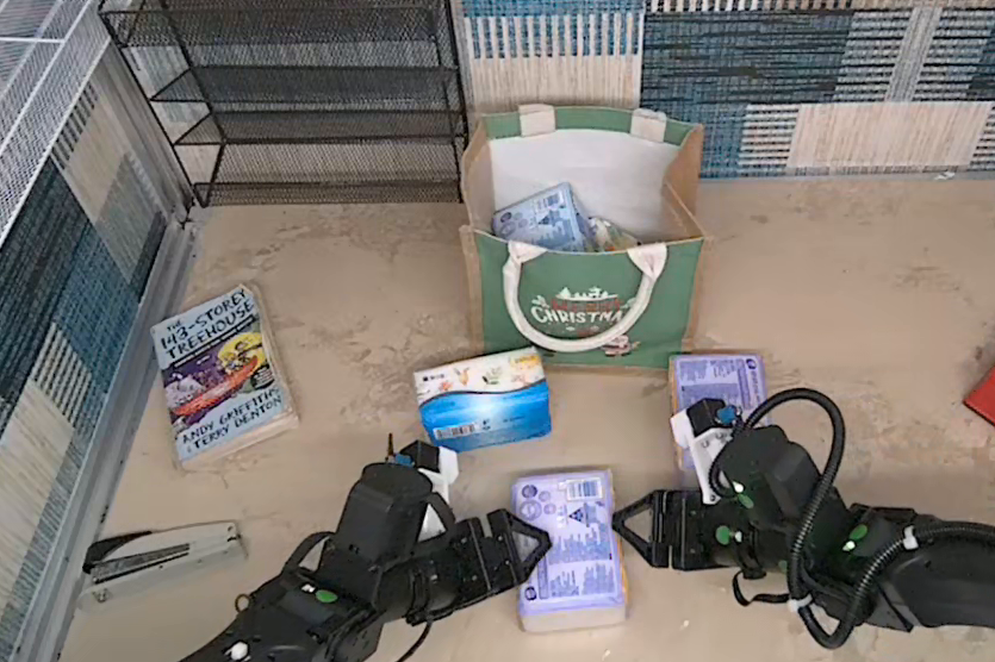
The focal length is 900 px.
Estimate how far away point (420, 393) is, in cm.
92.5
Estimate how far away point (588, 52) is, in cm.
111.7
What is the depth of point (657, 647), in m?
0.85
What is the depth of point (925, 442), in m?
0.98
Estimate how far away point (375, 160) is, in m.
1.24
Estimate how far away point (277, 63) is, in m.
1.12
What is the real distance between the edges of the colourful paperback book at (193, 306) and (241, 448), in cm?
19.5
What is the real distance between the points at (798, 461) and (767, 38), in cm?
61.1
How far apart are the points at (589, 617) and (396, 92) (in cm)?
68.2
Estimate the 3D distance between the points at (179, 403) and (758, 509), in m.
0.66
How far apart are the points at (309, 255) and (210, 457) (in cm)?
30.7
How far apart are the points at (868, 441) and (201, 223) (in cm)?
89.7
